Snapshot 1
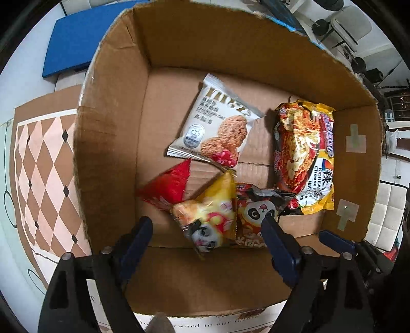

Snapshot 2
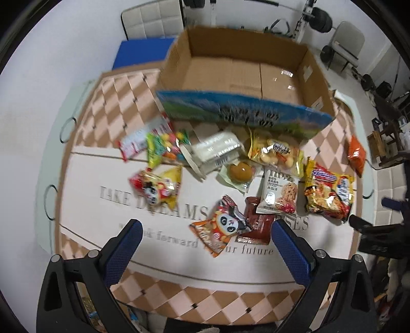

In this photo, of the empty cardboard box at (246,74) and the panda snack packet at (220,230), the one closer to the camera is the panda snack packet.
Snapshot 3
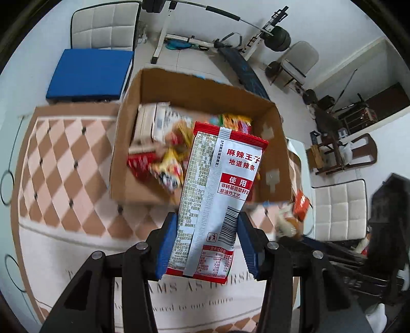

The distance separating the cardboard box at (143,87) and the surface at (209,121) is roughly 17 centimetres.
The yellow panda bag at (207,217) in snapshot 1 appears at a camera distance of 15 centimetres.
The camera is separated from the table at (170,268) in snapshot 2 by 27 centimetres.
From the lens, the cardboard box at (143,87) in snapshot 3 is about 29 centimetres away.
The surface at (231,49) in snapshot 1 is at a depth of 12 centimetres.
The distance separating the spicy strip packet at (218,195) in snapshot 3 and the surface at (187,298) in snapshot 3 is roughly 31 centimetres.
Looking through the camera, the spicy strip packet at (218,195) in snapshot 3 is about 12 centimetres away.
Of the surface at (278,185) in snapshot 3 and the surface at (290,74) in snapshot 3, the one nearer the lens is the surface at (278,185) in snapshot 3.
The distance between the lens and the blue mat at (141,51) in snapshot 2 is 65 centimetres.
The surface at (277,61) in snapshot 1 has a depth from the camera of 13 centimetres.
